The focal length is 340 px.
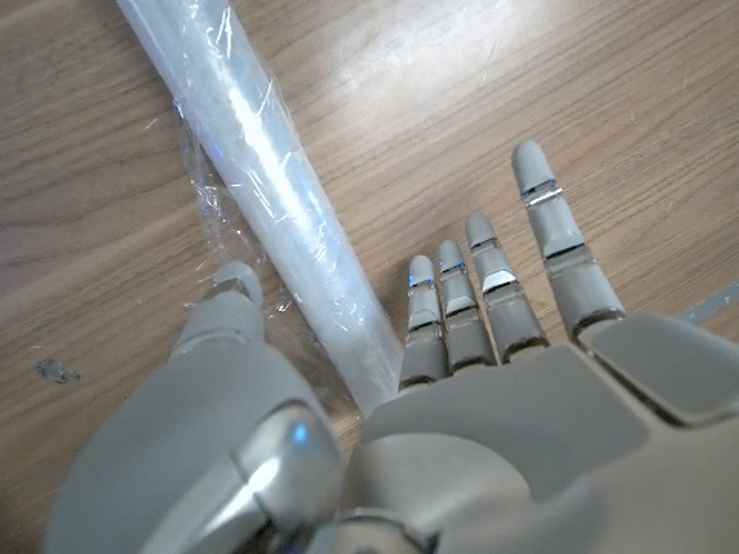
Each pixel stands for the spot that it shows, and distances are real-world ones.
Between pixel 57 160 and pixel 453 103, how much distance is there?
0.232m

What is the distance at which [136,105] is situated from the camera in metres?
0.209

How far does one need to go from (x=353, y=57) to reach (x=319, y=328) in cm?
15.1

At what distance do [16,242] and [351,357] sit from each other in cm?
20.5

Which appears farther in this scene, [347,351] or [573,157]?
[573,157]

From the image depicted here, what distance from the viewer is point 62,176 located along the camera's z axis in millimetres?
216

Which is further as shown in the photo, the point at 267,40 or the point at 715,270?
the point at 715,270

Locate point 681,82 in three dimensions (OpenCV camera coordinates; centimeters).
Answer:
(23.4, -13.4, 23.5)

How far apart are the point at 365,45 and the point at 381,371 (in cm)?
18.5

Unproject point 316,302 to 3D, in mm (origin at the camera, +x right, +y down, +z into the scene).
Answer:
(-30, 14, 206)

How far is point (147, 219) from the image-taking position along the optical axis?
8.89 inches

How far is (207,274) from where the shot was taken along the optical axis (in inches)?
9.40

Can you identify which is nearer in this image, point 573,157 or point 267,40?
point 267,40

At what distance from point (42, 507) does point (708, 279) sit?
1.883 feet

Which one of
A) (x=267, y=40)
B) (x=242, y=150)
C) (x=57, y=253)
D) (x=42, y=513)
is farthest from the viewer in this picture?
(x=42, y=513)

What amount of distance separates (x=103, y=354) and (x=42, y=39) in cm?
16.7

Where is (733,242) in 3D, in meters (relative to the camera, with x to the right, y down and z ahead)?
(0.334, -0.029, 0.279)

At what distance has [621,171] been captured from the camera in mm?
251

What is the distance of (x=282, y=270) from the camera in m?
0.205

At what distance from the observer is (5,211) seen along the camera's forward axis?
0.219m

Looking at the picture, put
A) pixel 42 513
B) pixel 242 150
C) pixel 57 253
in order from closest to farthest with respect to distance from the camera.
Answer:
pixel 242 150
pixel 57 253
pixel 42 513

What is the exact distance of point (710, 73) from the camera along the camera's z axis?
23.5 centimetres

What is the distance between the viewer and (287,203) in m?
0.192
